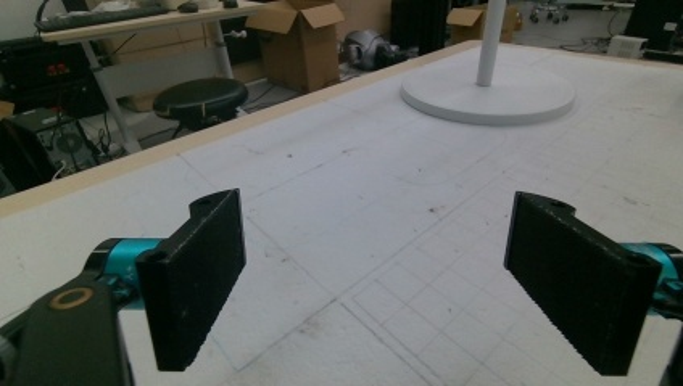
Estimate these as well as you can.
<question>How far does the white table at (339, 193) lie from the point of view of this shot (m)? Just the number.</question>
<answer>0.293</answer>
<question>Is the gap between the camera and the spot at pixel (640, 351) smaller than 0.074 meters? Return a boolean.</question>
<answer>False</answer>
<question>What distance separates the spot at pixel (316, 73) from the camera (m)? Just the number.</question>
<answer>2.367</answer>
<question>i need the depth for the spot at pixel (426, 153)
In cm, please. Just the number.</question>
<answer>33.9</answer>
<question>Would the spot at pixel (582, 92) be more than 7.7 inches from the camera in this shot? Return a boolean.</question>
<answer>True</answer>
